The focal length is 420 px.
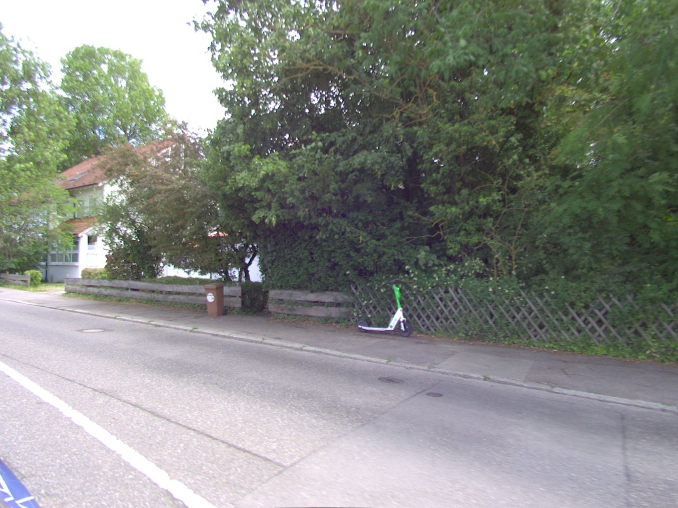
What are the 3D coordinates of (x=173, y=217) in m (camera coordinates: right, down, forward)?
(-4.57, -0.97, 11.48)

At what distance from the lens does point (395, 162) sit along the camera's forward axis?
9061 mm

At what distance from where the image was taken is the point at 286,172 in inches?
366

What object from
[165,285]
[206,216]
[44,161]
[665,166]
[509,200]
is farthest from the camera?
[44,161]

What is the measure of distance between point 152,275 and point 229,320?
671cm

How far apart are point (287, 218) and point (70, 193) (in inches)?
1230

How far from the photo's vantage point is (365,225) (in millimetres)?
9682

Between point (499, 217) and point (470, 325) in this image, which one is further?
point (499, 217)

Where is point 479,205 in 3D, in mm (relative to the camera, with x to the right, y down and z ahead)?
(2946, -1005, 9013)

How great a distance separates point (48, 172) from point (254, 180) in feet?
93.2

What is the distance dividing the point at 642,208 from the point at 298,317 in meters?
7.60

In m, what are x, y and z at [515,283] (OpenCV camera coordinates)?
(3.36, 0.54, 8.17)

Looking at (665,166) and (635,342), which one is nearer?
(635,342)

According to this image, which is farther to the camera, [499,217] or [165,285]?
[165,285]

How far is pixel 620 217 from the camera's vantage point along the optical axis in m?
6.79

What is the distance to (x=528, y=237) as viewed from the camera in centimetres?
897

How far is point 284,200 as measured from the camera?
30.5 feet

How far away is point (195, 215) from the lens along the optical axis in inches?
460

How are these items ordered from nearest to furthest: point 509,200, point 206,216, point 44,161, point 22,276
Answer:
point 509,200, point 206,216, point 22,276, point 44,161

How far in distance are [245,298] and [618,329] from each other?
9474mm

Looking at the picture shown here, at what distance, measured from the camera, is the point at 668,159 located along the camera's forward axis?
7984 mm

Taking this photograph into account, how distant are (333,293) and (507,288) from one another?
161 inches

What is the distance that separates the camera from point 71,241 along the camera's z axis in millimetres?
28195
